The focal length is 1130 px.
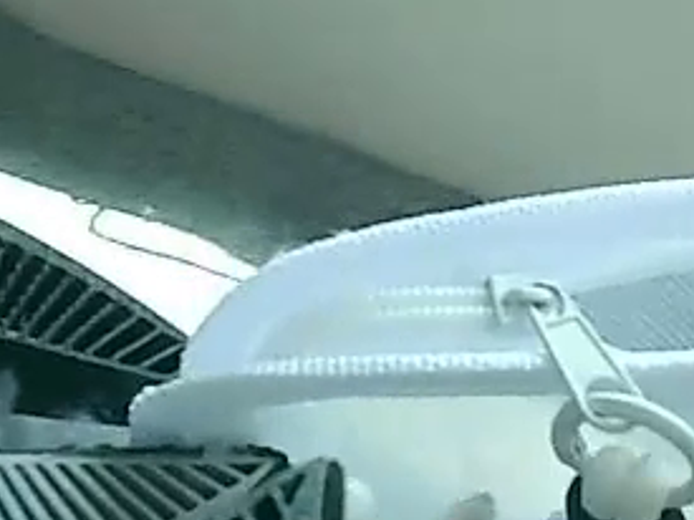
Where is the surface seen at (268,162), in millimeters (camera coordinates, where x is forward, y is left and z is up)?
(599, 41, 51)

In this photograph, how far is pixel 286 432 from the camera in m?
0.172

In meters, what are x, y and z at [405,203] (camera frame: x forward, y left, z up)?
(0.572, -0.029, 0.029)

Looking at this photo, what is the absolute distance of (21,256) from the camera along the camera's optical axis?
168 millimetres

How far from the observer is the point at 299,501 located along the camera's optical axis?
0.402ft

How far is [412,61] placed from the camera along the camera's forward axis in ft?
1.944

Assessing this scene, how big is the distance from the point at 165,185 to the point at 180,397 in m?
0.415

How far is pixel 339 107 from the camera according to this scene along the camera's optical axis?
634 millimetres

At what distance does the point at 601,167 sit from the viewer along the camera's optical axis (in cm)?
55.2

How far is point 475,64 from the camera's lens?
571mm

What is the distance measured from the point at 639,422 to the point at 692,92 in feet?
1.301

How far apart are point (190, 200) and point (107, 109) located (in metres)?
0.108

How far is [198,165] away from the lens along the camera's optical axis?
0.591m

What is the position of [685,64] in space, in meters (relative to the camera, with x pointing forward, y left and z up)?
(0.506, -0.153, 0.088)

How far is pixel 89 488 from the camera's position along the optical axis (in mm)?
153
